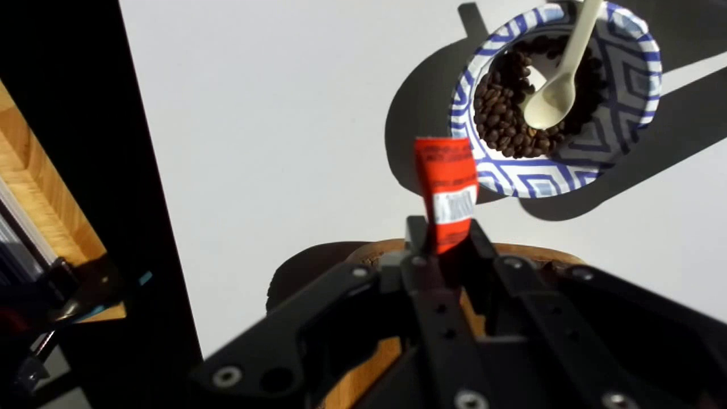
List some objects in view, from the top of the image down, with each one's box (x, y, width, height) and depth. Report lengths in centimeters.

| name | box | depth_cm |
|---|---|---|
| white plastic spoon | [522, 0, 82, 129] | 32.5 |
| blue and white bowl | [449, 3, 213, 195] | 28.4 |

